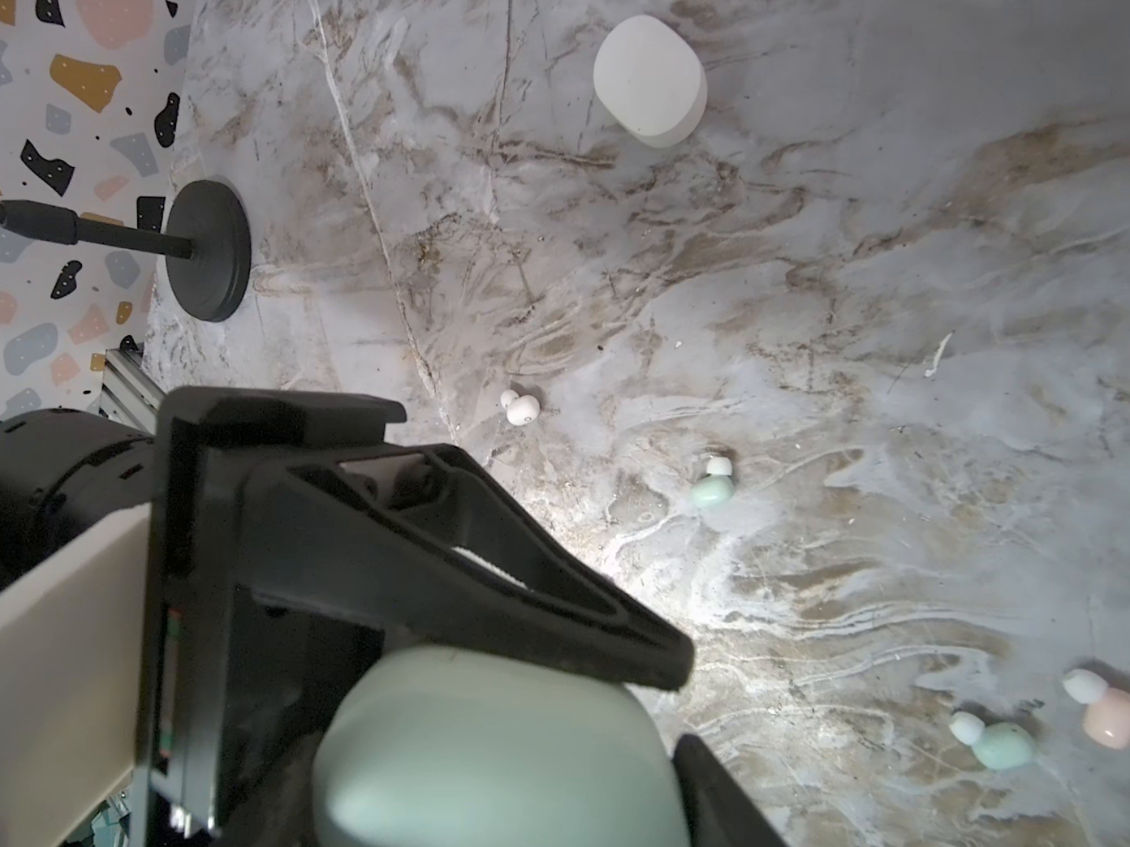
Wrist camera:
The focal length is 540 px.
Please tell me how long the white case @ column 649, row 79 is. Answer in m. approx. 0.062 metres
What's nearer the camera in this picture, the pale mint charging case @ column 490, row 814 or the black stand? the pale mint charging case
